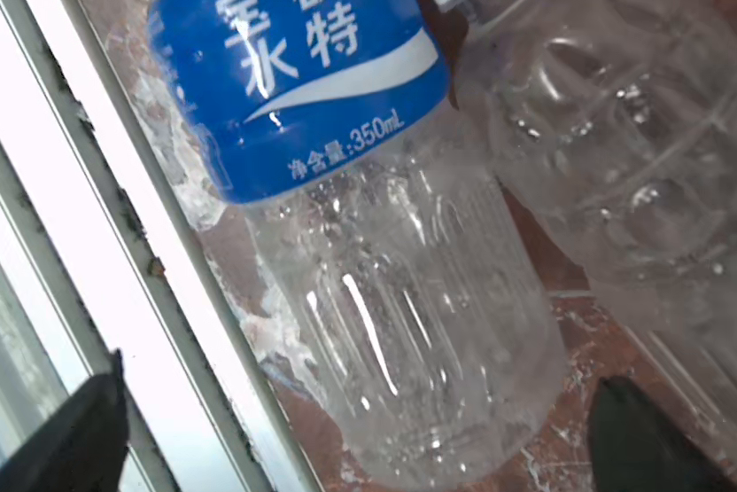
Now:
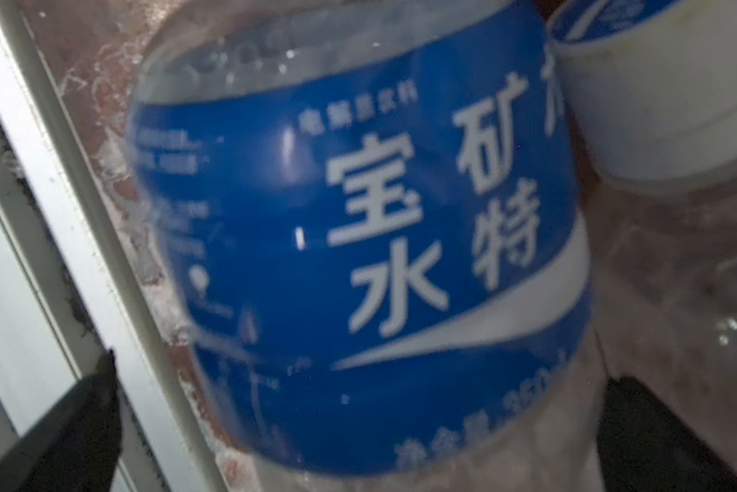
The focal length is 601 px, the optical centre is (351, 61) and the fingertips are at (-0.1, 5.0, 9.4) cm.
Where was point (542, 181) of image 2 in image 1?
[357, 5]
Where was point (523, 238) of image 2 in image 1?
[346, 36]
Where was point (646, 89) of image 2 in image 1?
out of view
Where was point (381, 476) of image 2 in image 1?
[289, 192]
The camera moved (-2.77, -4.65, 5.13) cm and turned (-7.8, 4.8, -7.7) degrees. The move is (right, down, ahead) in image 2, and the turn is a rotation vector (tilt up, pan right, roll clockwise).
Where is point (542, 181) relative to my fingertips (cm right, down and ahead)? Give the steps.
In image 1: (357, 5)
Lens distortion: small
Corrected for the turn = (357, 5) rotated by (7.8, -4.8, 7.7) degrees = (319, -81)
Disparity in y = -81 - 181 = -262 px
Pixels from centre = -81 - 61 = -142 px
Depth = (focal length * move down - pixels from centre * move ahead) / disparity = (601 * (-4.65) - (-142) * 5.13) / (-262) = (-2794.65 - (-728.46)) / (-262) = -2066.19 / (-262) = 7.9 cm
Right of the camera = (x - centre x) * depth / focal length = (542 - 351) * 7.9 / 601 = 2.5 cm
Down from the camera = (y - centre y) * depth / focal length = (181 - 61) * 7.9 / 601 = 1.6 cm
Offset = (right, down, depth) - fingertips = (2.5, 1.6, 7.9) - (-0.1, 5.0, 9.4) = (2.6, -3.4, -1.5) cm
Between the fingers? no
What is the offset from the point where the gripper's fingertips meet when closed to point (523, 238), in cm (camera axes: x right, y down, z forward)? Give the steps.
In image 1: (346, 36)
Lens distortion: small
Corrected for the turn = (346, 36) rotated by (7.8, -4.8, 7.7) degrees = (304, -51)
Disparity in y = -51 - 238 = -289 px
Pixels from centre = -51 - 61 = -112 px
Depth = (focal length * move down - pixels from centre * move ahead) / disparity = (601 * (-4.65) - (-112) * 5.13) / (-289) = (-2794.65 - (-574.56)) / (-289) = -2220.09 / (-289) = 7.7 cm
Right of the camera: about 2.2 cm
Down from the camera: about 2.1 cm
Offset = (right, down, depth) - fingertips = (2.2, 2.1, 7.7) - (-0.1, 5.0, 9.4) = (2.3, -2.9, -1.7) cm
Between the fingers? no
